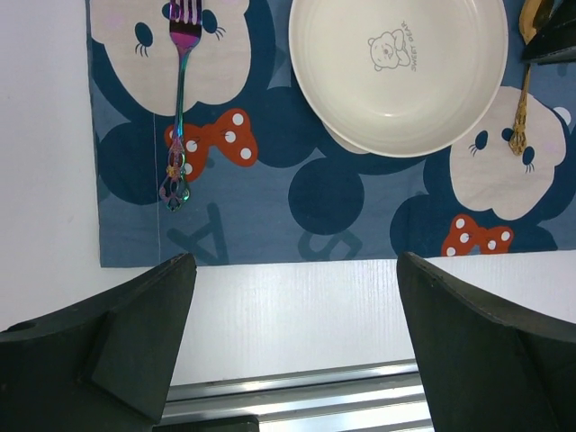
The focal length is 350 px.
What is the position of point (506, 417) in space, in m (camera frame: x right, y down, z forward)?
(0.045, 0.043, 0.074)

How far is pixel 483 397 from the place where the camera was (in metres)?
0.080

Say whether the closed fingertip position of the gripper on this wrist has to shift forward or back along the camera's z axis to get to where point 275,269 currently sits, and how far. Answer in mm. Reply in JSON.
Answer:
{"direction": "forward", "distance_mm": 181}

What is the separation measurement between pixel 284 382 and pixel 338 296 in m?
0.101

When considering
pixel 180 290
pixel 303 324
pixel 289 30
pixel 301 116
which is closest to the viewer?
pixel 180 290

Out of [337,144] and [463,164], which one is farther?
[463,164]

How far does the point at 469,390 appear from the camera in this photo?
0.284ft

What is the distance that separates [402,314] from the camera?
356 mm

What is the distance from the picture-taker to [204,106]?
0.997 ft

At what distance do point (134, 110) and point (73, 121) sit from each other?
1.99 inches

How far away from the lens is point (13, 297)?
11.67 inches

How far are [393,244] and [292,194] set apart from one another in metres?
0.111

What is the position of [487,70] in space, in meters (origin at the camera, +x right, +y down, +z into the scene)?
(0.181, -0.135, 0.322)

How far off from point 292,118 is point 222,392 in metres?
0.267

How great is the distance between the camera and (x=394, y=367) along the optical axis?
36.1 cm

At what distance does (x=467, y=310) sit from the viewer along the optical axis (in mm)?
87

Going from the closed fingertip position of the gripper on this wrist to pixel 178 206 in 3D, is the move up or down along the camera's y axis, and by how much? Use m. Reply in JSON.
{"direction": "up", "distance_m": 0.028}

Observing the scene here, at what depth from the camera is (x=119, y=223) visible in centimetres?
30.3

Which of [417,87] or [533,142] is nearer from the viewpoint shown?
[417,87]

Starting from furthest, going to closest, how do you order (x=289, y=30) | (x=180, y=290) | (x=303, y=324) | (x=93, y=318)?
1. (x=303, y=324)
2. (x=289, y=30)
3. (x=180, y=290)
4. (x=93, y=318)

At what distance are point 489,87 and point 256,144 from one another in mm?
220

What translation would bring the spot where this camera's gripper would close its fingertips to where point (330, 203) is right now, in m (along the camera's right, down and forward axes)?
(0.035, -0.031, 0.181)

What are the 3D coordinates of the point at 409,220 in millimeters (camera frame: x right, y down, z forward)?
(114, 3, 345)

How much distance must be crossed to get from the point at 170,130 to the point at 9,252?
16.9 cm

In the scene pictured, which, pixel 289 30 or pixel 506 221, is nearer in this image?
pixel 289 30

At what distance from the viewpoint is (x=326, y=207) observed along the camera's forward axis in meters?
0.330

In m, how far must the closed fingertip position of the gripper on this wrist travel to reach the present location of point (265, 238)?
0.177
